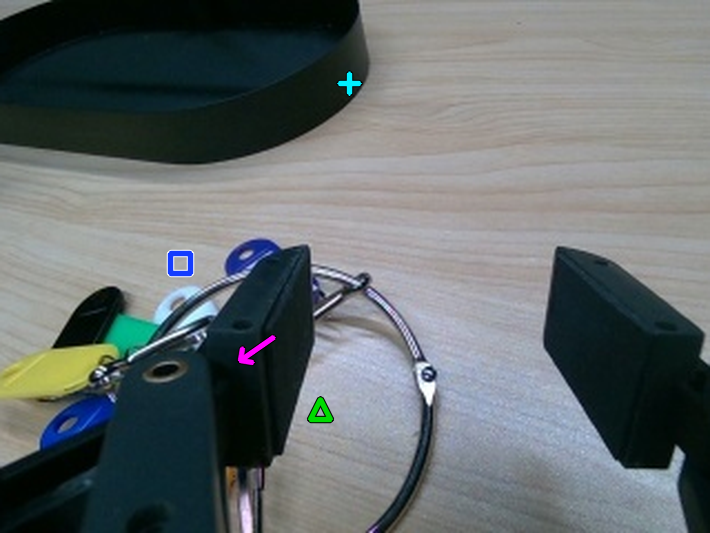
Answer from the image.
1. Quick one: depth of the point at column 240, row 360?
3 inches, roughly.
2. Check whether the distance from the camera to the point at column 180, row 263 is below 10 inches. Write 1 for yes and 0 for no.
1
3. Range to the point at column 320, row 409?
Maybe 6 inches.
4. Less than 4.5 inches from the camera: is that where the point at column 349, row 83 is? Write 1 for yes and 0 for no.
0
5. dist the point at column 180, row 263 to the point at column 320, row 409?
Just about 4 inches.
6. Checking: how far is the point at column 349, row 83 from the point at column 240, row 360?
8 inches or so.
